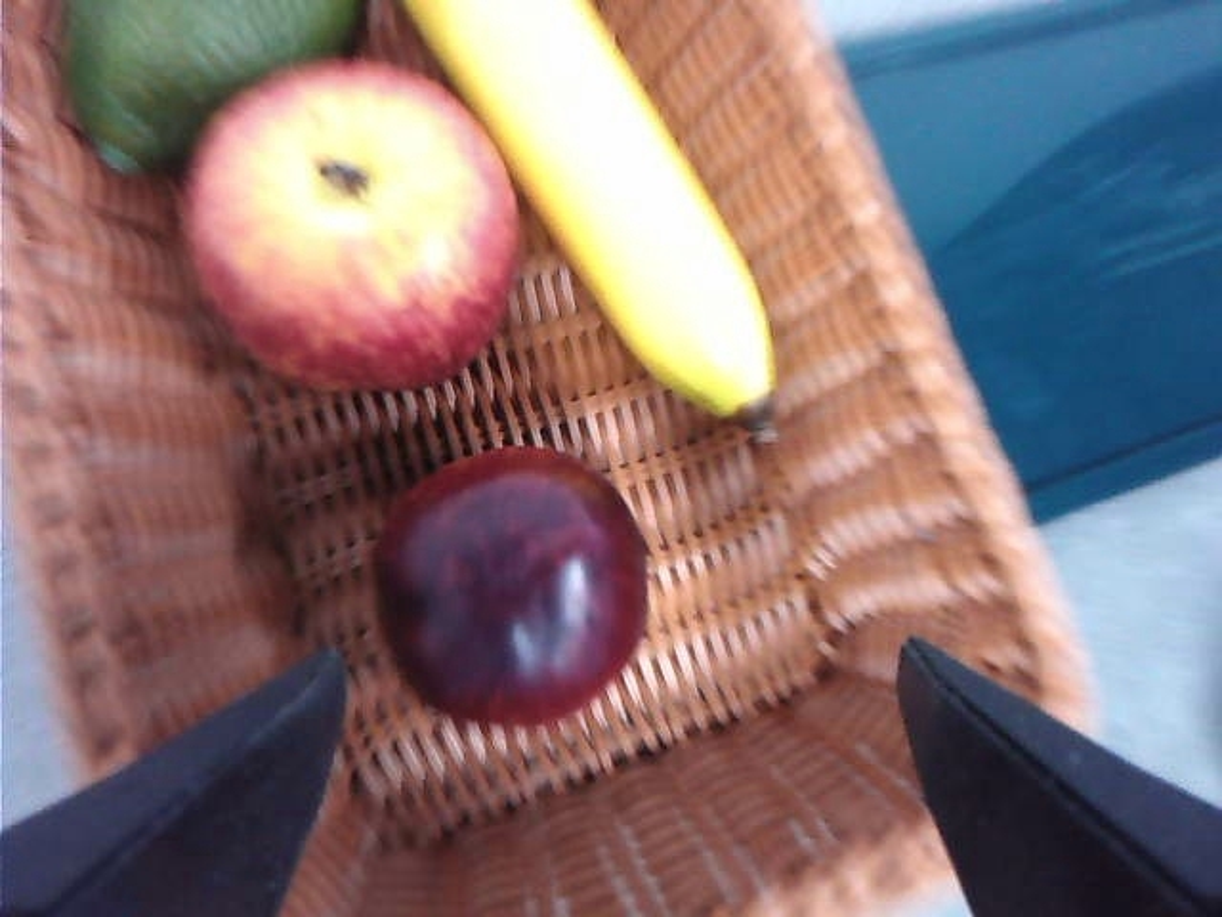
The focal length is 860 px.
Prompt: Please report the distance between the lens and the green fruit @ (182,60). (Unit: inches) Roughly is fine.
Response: approx. 7 in

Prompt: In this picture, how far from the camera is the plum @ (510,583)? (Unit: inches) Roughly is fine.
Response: approx. 7 in

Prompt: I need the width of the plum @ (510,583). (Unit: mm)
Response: approx. 57 mm

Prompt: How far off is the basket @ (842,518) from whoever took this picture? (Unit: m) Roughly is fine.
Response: approx. 0.22 m

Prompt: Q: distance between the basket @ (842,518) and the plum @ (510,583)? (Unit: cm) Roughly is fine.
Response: approx. 10 cm

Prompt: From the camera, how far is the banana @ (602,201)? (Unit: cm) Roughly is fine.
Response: approx. 21 cm

